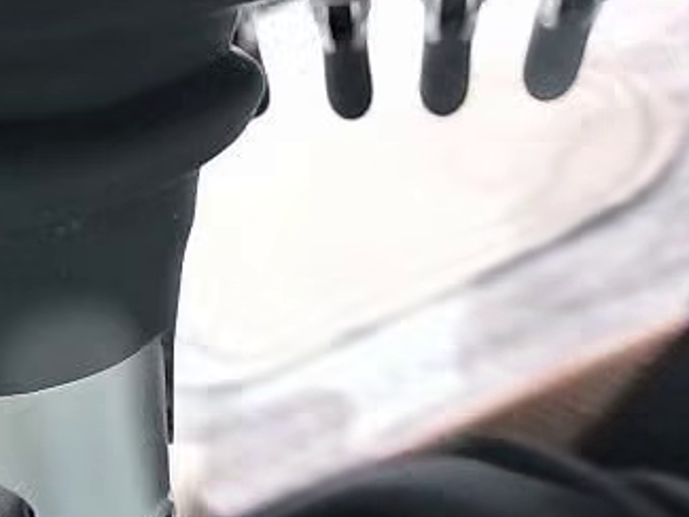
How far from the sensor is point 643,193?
33.14 inches

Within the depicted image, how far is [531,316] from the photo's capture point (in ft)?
2.59

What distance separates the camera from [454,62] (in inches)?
8.05

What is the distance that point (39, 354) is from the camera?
0.220ft

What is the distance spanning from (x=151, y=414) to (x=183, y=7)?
0.05m

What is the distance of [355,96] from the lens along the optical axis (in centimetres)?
22.0

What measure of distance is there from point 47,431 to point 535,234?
0.83 meters

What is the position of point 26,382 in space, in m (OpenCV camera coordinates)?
(-0.033, 0.013, 0.069)

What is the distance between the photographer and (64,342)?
0.07 metres

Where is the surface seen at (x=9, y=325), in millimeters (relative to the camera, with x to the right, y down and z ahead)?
(-32, 6, 63)

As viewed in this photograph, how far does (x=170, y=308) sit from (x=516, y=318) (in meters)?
0.75

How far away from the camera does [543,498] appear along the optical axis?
248mm

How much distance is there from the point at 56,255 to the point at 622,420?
316mm

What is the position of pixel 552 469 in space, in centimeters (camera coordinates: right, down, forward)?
(8.3, 8.4, 26.4)

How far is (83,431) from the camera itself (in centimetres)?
7.8

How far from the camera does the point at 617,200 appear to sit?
84.8 cm

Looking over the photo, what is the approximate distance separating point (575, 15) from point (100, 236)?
0.496 feet
